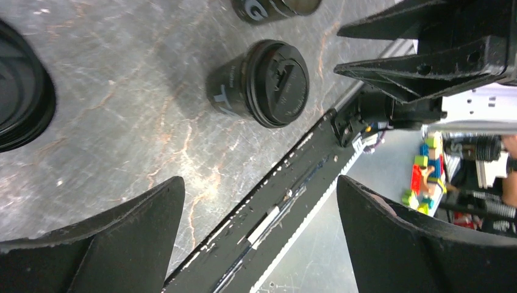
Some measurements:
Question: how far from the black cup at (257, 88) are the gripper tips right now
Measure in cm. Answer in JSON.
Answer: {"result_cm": 12.3}

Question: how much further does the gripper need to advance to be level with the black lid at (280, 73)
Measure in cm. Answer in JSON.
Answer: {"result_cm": 14.2}

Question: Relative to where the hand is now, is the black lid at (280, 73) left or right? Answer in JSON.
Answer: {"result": "right"}

